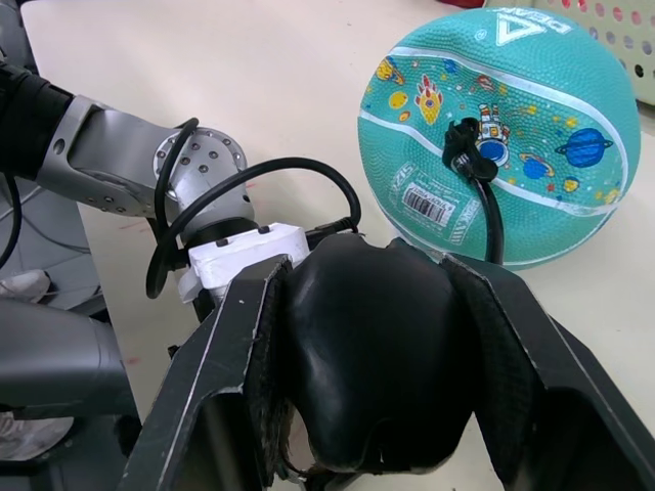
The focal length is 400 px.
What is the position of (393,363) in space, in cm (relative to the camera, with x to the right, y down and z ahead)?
(1.1, 2.1, 6.7)

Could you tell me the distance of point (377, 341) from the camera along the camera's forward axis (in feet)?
0.225

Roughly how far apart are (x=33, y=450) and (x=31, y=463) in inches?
2.30

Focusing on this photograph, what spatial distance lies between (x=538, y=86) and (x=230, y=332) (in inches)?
8.78

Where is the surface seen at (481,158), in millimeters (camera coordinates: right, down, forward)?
(85, -46, 222)

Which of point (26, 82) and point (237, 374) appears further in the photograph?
point (26, 82)

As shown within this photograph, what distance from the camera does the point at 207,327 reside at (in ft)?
0.216

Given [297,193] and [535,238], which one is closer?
[535,238]

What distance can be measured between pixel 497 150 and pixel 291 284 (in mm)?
192

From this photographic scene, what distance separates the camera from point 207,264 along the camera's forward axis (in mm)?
200

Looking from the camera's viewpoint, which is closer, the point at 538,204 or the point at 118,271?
the point at 538,204

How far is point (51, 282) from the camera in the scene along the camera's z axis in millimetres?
1087

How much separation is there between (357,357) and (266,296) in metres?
0.019

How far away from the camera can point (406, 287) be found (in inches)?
2.97

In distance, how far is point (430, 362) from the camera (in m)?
0.068

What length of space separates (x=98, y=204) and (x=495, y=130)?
0.810 feet

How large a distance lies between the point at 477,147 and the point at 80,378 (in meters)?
0.409

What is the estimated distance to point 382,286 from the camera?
75mm

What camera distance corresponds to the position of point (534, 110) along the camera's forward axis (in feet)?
0.714

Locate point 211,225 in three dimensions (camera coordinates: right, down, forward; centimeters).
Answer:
(-6.4, -0.8, 22.3)

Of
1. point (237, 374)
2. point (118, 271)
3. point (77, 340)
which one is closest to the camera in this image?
point (237, 374)

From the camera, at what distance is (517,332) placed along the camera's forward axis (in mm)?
62

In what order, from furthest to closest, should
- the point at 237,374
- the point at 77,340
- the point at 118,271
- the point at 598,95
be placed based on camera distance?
1. the point at 77,340
2. the point at 118,271
3. the point at 598,95
4. the point at 237,374
